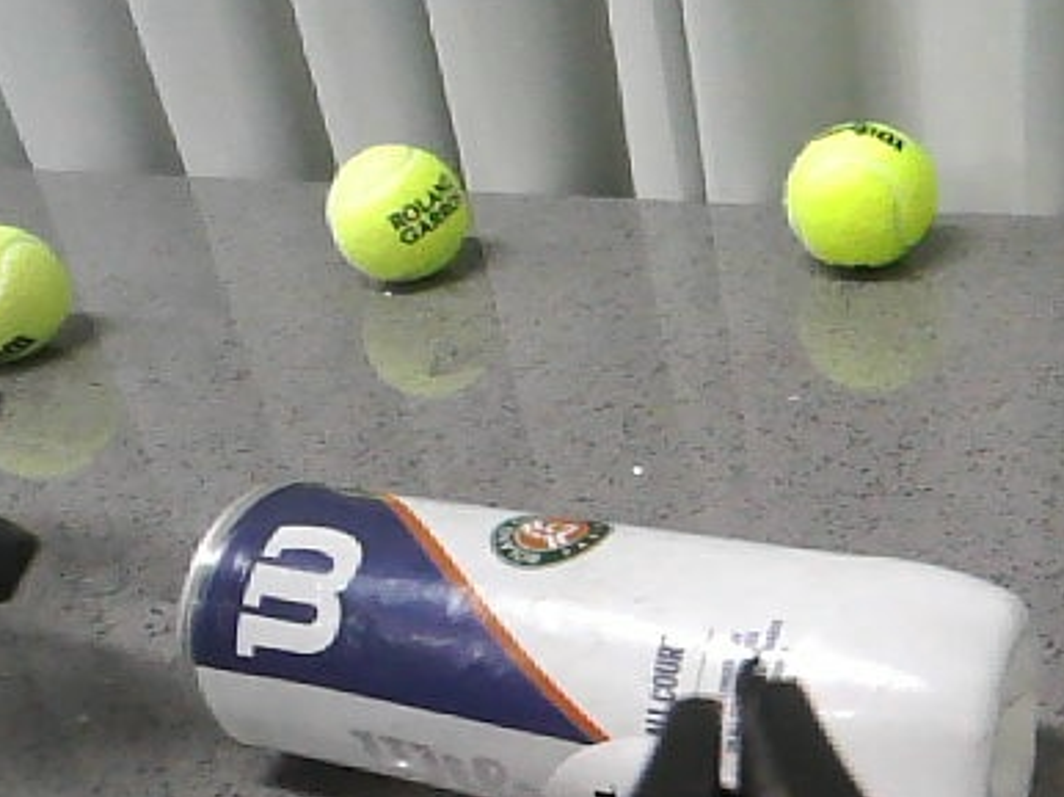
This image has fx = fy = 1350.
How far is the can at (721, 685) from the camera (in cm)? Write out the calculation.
Actual size ≈ 21.2 cm
Endpoints: (188, 578), (1031, 748)
Size in the image = √((1031 - 188)² + (748 - 578)²) = 860 px
Depth = focal length · actual size / size in the image = 1350 · 21.2 / 860 = 33.3 cm
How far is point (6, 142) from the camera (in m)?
0.977
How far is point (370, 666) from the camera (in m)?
0.327
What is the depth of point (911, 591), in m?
0.305
